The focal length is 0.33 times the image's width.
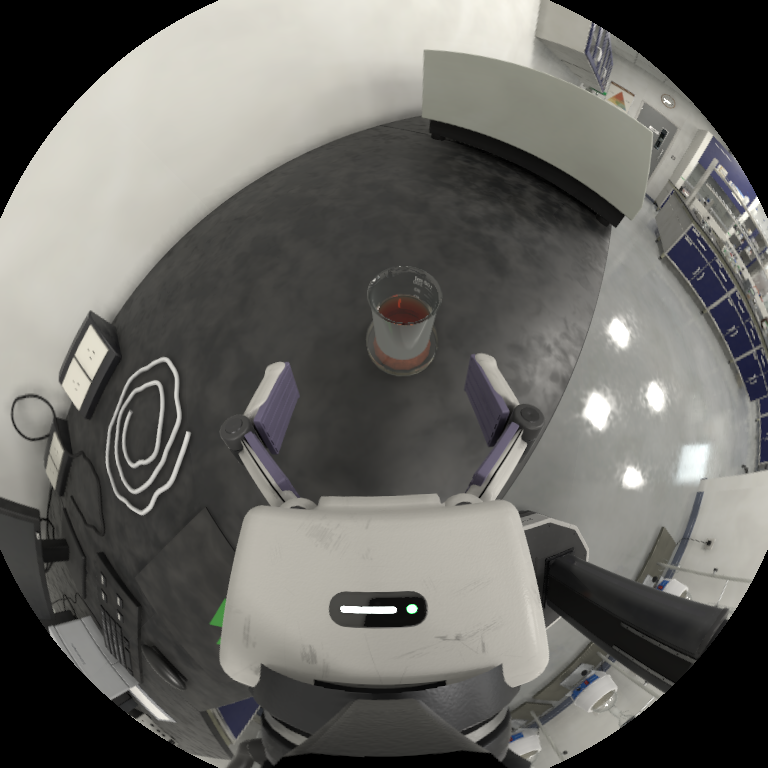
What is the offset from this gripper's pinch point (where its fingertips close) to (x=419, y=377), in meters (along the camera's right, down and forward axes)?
(0.037, -0.001, 0.114)

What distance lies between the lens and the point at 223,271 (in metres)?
0.313

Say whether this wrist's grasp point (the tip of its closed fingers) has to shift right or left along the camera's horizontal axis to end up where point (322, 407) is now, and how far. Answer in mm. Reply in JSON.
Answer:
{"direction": "left", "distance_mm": 59}

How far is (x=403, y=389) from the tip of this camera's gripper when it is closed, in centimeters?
11.3

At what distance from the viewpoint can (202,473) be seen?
8.93 inches

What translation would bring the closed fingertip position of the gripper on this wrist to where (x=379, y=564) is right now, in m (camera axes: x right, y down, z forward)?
(0.001, 0.042, -0.094)

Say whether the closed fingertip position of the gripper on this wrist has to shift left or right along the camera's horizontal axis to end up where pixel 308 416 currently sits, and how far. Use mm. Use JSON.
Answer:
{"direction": "left", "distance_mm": 73}

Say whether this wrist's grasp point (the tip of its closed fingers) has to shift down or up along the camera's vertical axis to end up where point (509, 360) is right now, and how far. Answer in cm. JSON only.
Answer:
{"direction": "up", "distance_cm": 2.1}

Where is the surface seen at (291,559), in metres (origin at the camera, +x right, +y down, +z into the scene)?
(-0.020, 0.038, 0.043)

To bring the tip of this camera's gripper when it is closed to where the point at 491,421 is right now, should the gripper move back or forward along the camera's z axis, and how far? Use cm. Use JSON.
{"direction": "back", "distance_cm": 3.3}

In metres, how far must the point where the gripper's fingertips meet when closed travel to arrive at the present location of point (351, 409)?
0.115

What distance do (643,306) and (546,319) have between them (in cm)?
215.9

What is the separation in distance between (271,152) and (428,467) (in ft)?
2.376

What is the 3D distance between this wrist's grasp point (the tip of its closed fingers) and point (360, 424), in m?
0.113

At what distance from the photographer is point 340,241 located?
313mm

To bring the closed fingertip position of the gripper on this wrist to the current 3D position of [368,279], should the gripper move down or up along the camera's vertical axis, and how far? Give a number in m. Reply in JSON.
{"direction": "up", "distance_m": 0.122}

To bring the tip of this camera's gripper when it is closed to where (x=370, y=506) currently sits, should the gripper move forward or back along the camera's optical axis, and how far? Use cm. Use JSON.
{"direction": "back", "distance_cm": 7.8}

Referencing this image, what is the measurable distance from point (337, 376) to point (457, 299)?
0.163 meters

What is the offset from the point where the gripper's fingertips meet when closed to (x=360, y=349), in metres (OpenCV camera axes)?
(-0.023, -0.031, 0.125)

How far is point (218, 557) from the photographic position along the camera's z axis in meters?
0.194
